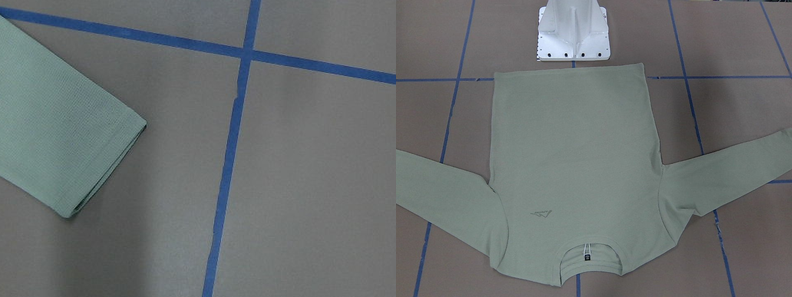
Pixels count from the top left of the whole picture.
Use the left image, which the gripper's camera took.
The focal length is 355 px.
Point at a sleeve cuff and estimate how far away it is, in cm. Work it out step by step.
Pixel: (101, 164)
Endpoints: (59, 214), (140, 117)
Apparent span = √((140 - 59)² + (214 - 117)²) = 126 px
Real span ≈ 12.4 cm
Distance from the camera = focal length · real span / apparent span = 355 · 12.4 / 126 = 34.9 cm
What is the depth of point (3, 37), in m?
0.337
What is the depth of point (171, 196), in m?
0.357
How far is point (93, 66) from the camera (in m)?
0.346
